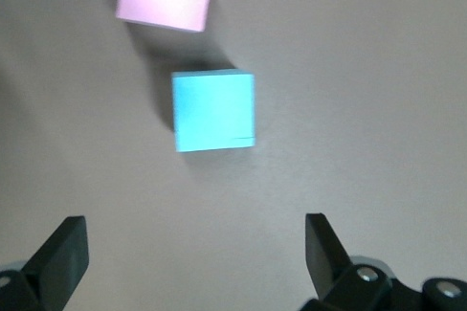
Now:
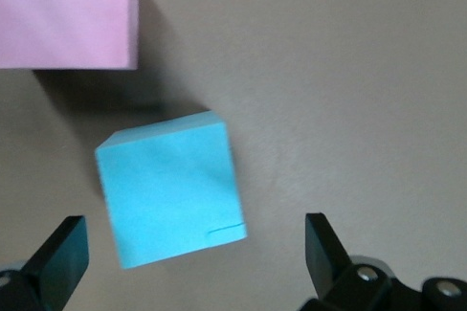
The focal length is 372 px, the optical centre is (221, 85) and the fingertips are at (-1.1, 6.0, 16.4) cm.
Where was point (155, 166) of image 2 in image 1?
[207, 93]
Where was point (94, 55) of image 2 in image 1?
[183, 20]
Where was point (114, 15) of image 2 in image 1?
out of view
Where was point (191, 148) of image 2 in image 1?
[230, 87]
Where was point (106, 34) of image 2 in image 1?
[192, 9]
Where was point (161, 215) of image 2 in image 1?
[206, 123]
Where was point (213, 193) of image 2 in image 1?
[238, 116]
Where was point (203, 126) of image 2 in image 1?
[239, 75]
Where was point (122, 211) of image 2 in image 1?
[183, 116]
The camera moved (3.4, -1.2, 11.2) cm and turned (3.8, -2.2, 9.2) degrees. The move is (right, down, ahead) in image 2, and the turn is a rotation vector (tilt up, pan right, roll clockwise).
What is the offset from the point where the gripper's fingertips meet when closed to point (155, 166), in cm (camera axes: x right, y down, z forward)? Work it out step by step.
Match in image 1: (207, 93)
Lens distortion: small
With the camera's turn undone = (207, 93) rotated by (-3.8, 2.2, -9.2) degrees = (225, 119)
Parallax in x = 225 - 155 = 70 px
Pixels from centre = 225 - 221 = 4 px
Depth = (focal length * move right - pixels from centre * move ahead) / parallax = (372 * 3.4 - 4 * 11.2) / 70 = (1264.8 - 44.8) / 70 = 1220 / 70 = 17.4 cm
Right of the camera = (x - centre x) * depth / focal length = (155 - 221) * 17.4 / 372 = -3.1 cm
Down from the camera = (y - centre y) * depth / focal length = (166 - 85) * 17.4 / 372 = 3.8 cm
From the fingertips = (right, down, depth) - fingertips = (-3.1, 3.8, 17.4) - (-1.1, 6.0, 16.4) = (-2.0, -2.2, 1.0) cm
Between the fingers? no
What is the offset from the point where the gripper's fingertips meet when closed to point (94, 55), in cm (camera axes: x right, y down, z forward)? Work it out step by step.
Match in image 1: (183, 20)
Lens distortion: small
With the camera's turn undone = (183, 20) rotated by (-3.8, 2.2, -9.2) degrees = (190, 51)
Parallax in x = 190 - 94 = 96 px
Pixels from centre = 190 - 221 = -31 px
Depth = (focal length * move right - pixels from centre * move ahead) / parallax = (372 * 3.4 - (-31) * 11.2) / 96 = (1264.8 - (-347.2)) / 96 = 1612 / 96 = 16.8 cm
Right of the camera = (x - centre x) * depth / focal length = (94 - 221) * 16.8 / 372 = -5.7 cm
Down from the camera = (y - centre y) * depth / focal length = (55 - 85) * 16.8 / 372 = -1.4 cm
From the fingertips = (right, down, depth) - fingertips = (-5.7, -1.4, 16.8) - (-1.1, 6.0, 16.4) = (-4.6, -7.4, 0.4) cm
Between the fingers? no
